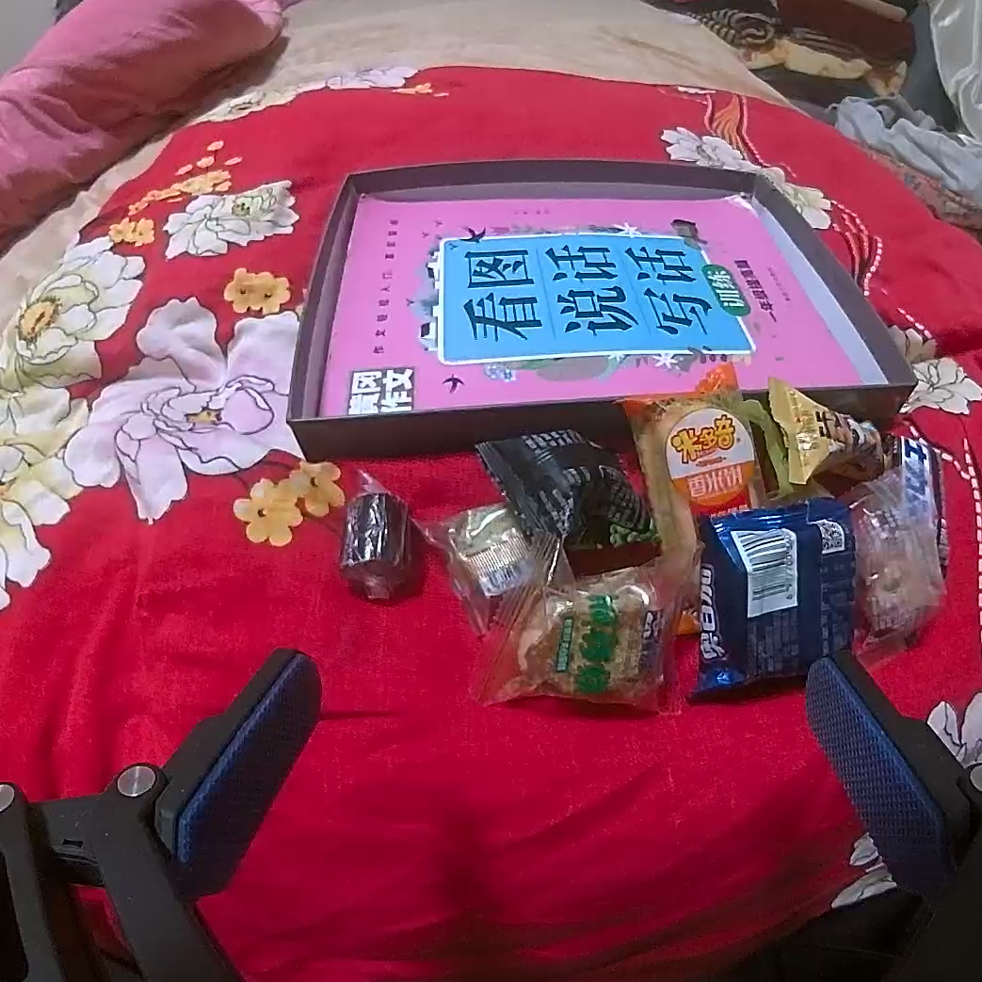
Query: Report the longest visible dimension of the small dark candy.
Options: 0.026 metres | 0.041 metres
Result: 0.041 metres
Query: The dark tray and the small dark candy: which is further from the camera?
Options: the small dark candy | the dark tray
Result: the dark tray
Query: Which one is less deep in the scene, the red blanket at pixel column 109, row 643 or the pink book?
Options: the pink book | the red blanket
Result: the red blanket
